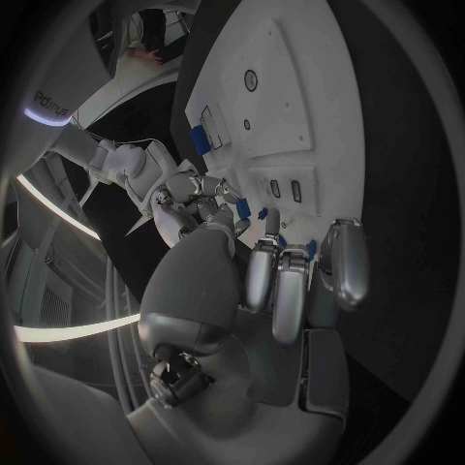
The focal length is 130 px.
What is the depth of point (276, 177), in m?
0.161
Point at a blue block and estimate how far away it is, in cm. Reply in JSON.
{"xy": [199, 138], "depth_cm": 26.3}
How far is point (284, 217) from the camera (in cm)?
19.8
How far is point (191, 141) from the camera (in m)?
0.394
